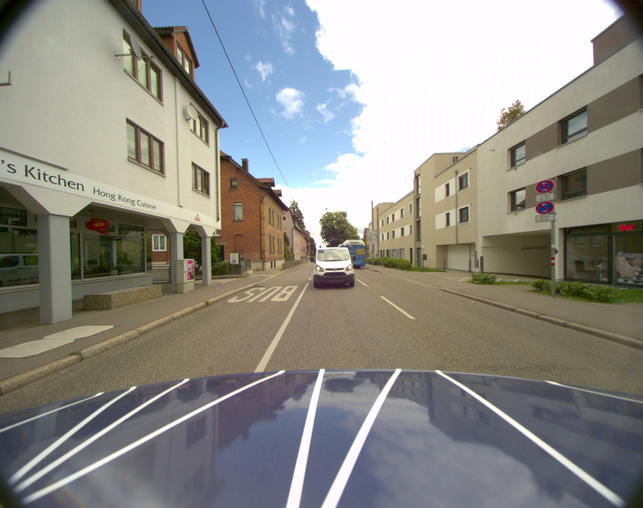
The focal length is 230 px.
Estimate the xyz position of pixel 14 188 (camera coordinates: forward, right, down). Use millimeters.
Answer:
(4529, -6189, -1370)

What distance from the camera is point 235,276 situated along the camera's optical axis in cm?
1663

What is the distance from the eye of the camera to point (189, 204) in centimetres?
1023

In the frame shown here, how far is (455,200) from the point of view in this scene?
20.5 m

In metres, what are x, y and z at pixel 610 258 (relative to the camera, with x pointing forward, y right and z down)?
(9.61, 12.24, 0.09)

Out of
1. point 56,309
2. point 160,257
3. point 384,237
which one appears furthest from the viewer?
point 384,237

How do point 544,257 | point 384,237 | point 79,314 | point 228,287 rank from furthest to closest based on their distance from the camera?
point 384,237 → point 544,257 → point 228,287 → point 79,314

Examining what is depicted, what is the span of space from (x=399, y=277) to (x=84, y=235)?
1627 centimetres

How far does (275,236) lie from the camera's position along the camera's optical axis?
27.8 metres

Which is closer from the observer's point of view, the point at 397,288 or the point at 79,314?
the point at 79,314

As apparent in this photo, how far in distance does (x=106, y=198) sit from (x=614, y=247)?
21.4 metres

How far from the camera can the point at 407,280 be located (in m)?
14.3

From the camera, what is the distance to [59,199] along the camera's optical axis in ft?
17.4

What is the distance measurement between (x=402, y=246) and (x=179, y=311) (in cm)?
3219

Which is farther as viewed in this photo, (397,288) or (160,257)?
(160,257)

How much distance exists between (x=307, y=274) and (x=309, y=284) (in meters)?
6.46

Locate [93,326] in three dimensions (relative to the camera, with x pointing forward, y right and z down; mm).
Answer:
(5499, -5580, 1691)

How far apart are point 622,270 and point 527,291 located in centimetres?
428

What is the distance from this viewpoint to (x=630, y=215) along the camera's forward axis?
28.7 ft

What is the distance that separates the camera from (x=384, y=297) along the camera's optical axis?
29.4ft

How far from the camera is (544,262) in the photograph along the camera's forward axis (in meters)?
16.7

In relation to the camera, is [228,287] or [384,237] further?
[384,237]

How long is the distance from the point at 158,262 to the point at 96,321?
822 inches
